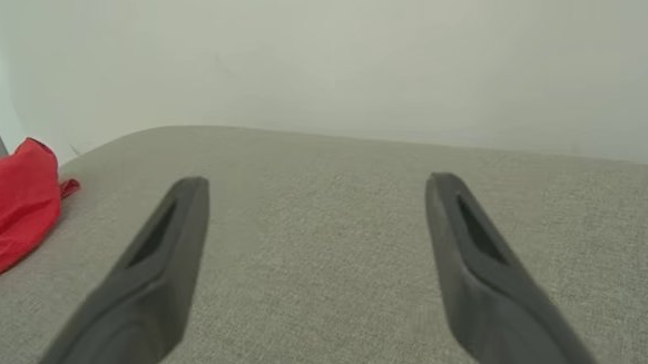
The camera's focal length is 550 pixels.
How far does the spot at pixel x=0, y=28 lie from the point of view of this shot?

about 94.6 cm

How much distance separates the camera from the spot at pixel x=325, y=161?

about 42.8 cm

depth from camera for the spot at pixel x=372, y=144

about 46.0 cm

